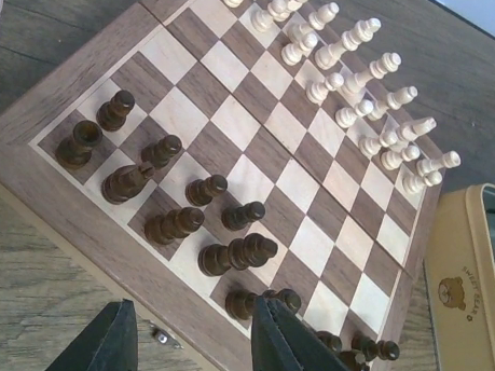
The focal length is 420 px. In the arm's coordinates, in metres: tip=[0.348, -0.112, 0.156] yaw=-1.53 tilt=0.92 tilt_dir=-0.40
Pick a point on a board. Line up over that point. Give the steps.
Board: pixel (208, 80)
Spot straight below the gripper: (56, 330)
Error right in the image ≈ 0.076 m
Error up in the image ≈ 0.155 m
Image right, in the arm's axes = (cos(yaw), sin(yaw)) = (cos(-1.53), sin(-1.53)) = (0.041, -0.999)
Image up, in the arm's axes = (-sin(yaw), cos(yaw)) = (0.999, 0.041)
Move = error right × image right + error up × image up = 0.076 × (0.041, -0.999) + 0.155 × (0.999, 0.041) = (0.158, -0.070) m
Target = tip + move = (0.348, -0.112) + (0.158, -0.070) = (0.506, -0.182) m
Distance to move = √(0.158² + (-0.070)²) = 0.173 m
Already lined up (within 0.02 m)? 0.173 ≥ 0.02, so no
